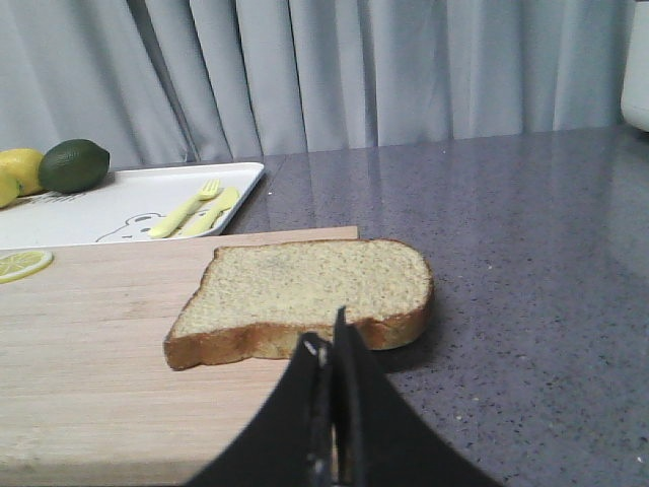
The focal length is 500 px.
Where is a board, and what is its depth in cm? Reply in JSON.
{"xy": [92, 365], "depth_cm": 26.9}
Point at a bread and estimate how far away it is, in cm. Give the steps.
Pixel: (303, 294)
Edge pixels: (182, 310), (433, 285)
Size in pixels = √((433 - 182)² + (310 - 285)²) = 252 px
Physical size ≈ 14.0 cm
Distance from the camera = focal length · physical size / size in pixels = 500 · 14.0 / 252 = 27.8 cm
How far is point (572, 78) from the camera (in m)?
0.69
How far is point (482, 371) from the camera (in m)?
0.26
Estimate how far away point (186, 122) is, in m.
0.77
